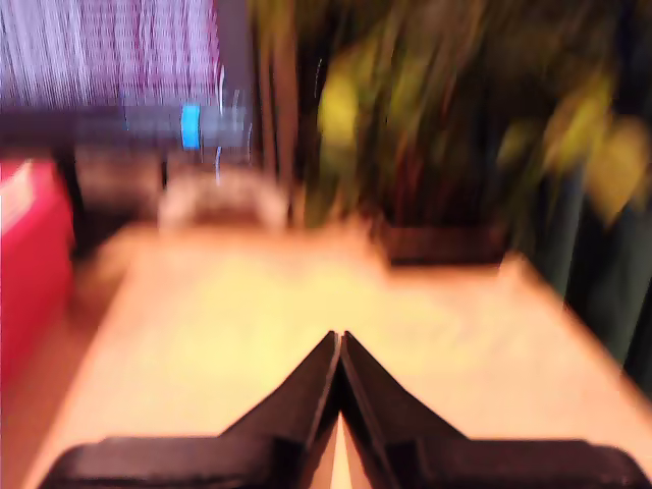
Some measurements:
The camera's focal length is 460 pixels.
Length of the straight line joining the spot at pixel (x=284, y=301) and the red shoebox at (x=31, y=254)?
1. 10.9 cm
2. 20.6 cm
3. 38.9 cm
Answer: 2
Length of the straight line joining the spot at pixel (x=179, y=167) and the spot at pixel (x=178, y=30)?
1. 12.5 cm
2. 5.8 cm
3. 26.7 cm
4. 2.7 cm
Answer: 1
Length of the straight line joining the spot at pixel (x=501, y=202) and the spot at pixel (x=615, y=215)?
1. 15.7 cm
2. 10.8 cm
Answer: 2
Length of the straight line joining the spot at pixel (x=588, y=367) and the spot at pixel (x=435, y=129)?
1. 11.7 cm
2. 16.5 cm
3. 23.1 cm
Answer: 3
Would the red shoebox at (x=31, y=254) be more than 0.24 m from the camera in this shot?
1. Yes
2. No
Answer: 1
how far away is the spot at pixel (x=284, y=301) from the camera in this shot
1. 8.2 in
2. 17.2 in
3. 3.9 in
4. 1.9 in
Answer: 2
